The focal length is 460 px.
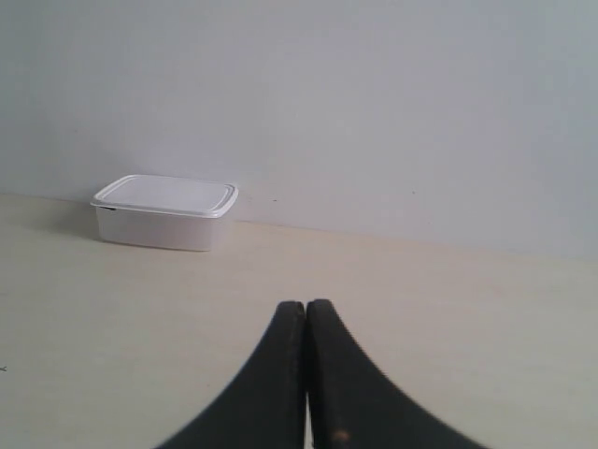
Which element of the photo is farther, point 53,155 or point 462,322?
point 53,155

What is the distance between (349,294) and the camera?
1.861 feet

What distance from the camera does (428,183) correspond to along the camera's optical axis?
2.228ft

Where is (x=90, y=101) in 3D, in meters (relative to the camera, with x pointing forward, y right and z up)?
(0.703, -0.314, 0.158)

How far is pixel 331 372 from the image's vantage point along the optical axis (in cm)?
8.2

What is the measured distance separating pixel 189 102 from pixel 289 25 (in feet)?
0.603

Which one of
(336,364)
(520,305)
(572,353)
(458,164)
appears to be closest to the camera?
(336,364)

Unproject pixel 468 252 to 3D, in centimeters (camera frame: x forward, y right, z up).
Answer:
(69.6, 25.7, -6.9)

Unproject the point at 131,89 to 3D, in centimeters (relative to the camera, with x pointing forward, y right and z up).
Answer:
(68.6, -24.6, 17.3)

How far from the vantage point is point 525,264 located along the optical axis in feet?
2.208

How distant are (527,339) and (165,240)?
464mm

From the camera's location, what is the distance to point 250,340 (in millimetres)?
473

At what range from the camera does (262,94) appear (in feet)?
2.170

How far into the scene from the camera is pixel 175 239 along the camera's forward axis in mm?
639

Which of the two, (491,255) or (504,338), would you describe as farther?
(491,255)

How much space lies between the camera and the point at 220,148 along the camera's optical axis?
70.5cm

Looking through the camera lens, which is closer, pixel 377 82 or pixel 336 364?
pixel 336 364

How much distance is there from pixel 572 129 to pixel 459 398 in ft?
1.333

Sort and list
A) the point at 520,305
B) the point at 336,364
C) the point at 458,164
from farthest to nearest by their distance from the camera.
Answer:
1. the point at 458,164
2. the point at 520,305
3. the point at 336,364

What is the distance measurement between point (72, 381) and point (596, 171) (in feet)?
2.224

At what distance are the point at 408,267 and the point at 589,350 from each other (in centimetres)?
22.5

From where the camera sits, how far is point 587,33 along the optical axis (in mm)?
570

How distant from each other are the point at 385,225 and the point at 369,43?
271mm
